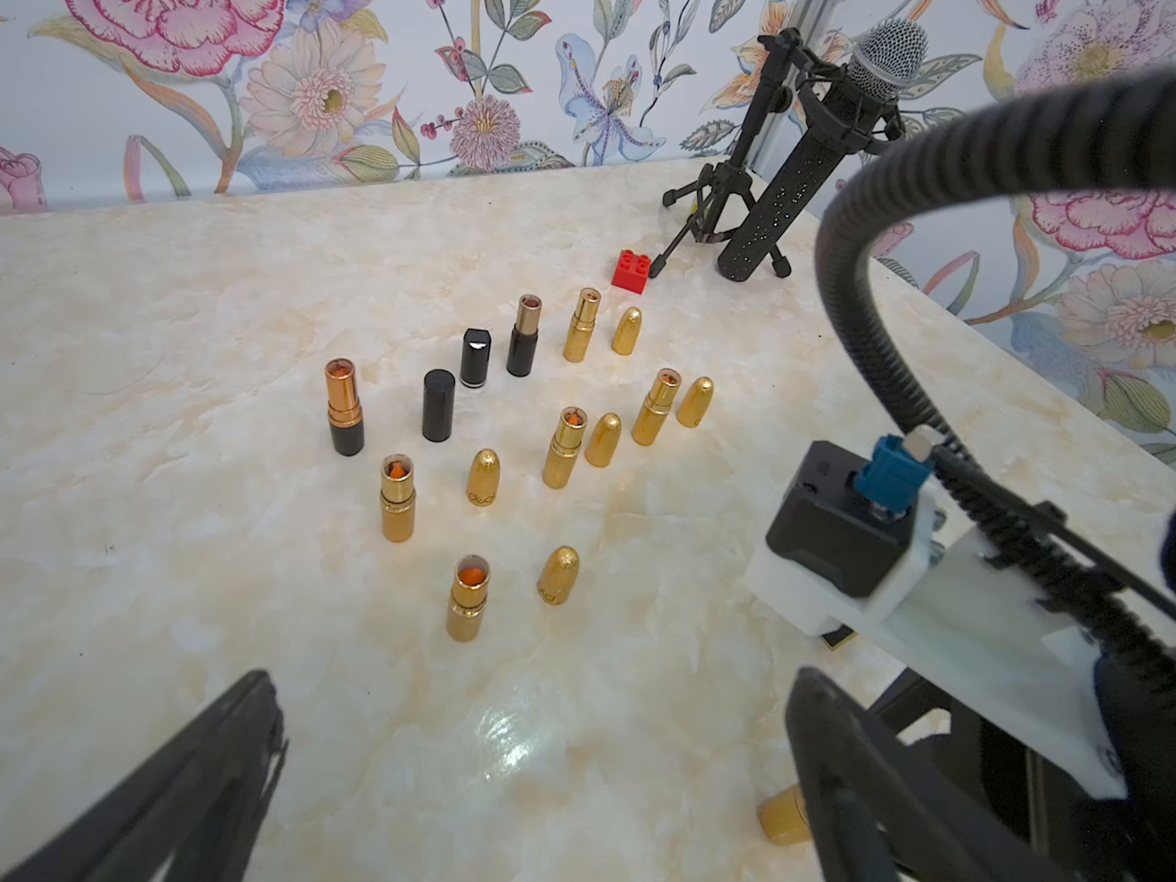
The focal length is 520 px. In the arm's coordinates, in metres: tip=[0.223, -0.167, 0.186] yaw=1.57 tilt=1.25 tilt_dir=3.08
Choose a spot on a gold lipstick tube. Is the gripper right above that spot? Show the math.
Gold lipstick tube: pixel (565, 445)
Going straight down, the gripper lands at: (461, 842)
Gap right in the image ≈ 0.044 m
Gap up in the image ≈ 0.179 m
Image right, in the arm's axes = (cos(yaw), sin(yaw)) = (cos(1.57), sin(1.57)) = (0.001, 1.000)
Image up, in the arm's axes = (-sin(yaw), cos(yaw)) = (-1.000, 0.001)
Move = gap right · image right + gap up · image up = 0.044 · (0.001, 1.000) + 0.179 · (-1.000, 0.001) = (-0.179, 0.044) m
New position = tip + move = (0.223, -0.167) + (-0.179, 0.044) = (0.044, -0.123) m
Distance to move = √((-0.179)² + 0.044²) = 0.184 m
Lined up (within 0.02 m)? 0.184 ≥ 0.02, so no
